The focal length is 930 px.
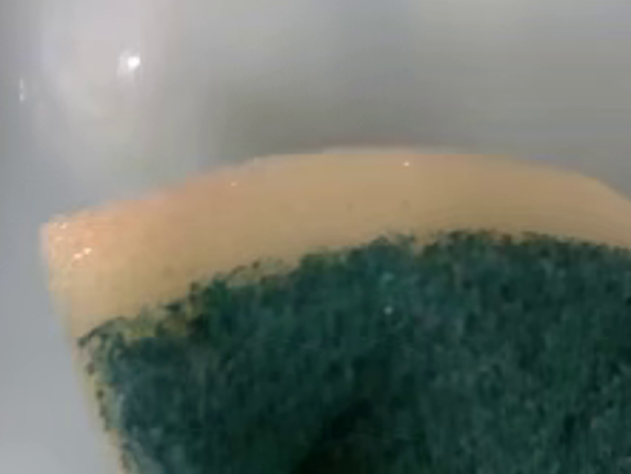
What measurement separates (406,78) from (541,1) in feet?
0.06

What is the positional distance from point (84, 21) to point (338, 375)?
55 millimetres

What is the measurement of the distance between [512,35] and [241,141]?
0.115ft

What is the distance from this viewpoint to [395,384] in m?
0.07

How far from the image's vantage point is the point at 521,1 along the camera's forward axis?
0.369 ft

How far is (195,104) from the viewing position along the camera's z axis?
4.31 inches

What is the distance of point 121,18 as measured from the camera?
4.23 inches

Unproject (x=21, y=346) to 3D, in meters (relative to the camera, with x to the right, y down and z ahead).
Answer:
(-0.033, 0.013, 0.110)

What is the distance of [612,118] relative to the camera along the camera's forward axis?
0.12m

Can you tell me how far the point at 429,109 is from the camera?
0.11 meters

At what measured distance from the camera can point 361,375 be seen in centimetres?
7.4

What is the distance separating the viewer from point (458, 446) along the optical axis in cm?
7.4

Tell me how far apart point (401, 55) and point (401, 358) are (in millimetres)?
49

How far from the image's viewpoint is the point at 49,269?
107 mm

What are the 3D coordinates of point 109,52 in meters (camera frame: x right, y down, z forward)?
(-0.022, -0.020, 0.108)

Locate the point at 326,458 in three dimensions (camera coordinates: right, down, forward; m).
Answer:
(0.001, 0.018, 0.075)
